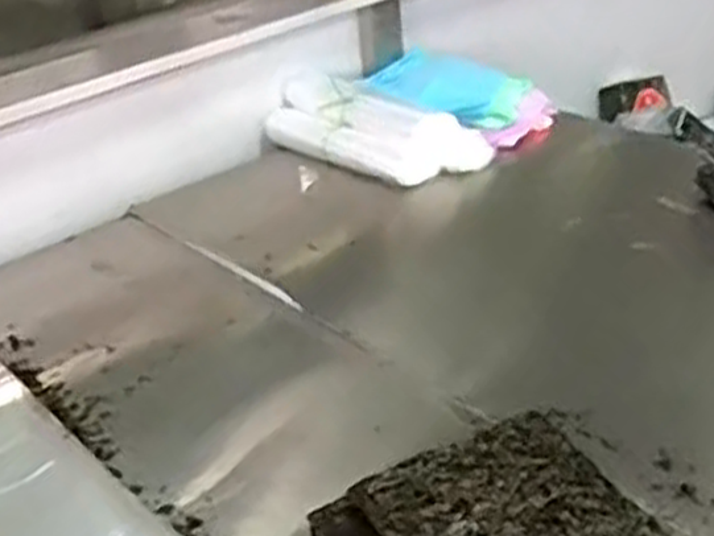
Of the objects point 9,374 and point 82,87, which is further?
point 82,87

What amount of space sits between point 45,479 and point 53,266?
1.849 feet

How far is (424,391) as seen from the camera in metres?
1.234

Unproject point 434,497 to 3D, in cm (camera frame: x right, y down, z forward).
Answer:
(6.0, 17.8, 79.1)

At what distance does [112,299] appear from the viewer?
161.0 cm

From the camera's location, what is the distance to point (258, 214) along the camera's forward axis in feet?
5.859

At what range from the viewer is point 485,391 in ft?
4.131

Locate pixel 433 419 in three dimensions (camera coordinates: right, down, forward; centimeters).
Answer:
(9.0, 17.8, 119.9)

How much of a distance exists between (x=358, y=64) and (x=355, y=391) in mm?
998

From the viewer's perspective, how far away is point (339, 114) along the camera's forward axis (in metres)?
1.845

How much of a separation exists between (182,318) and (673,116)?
1.095 m

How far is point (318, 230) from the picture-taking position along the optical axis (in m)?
1.808

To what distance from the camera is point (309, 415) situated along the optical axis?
1187 mm

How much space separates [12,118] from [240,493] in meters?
0.812

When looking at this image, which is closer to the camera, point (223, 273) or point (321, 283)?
point (223, 273)

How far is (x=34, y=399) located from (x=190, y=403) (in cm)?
25.1

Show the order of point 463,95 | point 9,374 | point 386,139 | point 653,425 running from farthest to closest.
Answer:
point 463,95, point 386,139, point 9,374, point 653,425

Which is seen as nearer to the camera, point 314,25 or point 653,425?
point 653,425

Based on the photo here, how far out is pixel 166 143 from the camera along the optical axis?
1866 millimetres

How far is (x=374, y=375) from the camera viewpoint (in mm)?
1271

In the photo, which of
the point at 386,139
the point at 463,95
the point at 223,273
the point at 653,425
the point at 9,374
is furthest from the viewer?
the point at 463,95

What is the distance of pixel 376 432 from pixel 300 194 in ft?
2.333

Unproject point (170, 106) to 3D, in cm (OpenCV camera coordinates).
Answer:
(-33.2, -28.8, 183.4)
